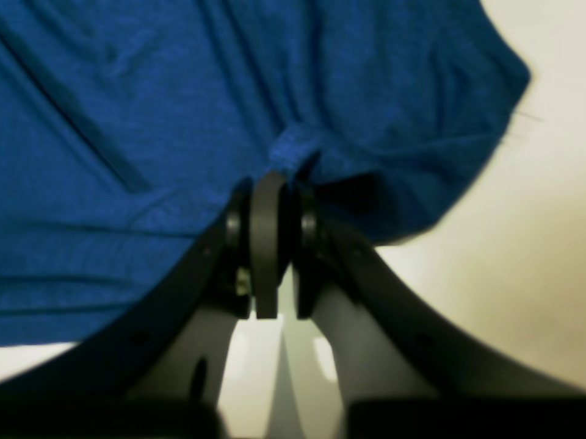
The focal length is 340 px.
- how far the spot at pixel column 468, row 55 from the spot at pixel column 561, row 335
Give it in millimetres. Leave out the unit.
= 123
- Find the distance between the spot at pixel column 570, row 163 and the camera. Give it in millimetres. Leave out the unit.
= 138
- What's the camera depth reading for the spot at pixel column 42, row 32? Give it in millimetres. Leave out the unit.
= 168
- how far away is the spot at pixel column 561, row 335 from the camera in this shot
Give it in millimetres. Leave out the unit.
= 134
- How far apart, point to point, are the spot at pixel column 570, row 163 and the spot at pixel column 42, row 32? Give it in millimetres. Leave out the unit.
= 254
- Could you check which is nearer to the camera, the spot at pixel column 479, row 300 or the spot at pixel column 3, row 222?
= spot at pixel column 479, row 300
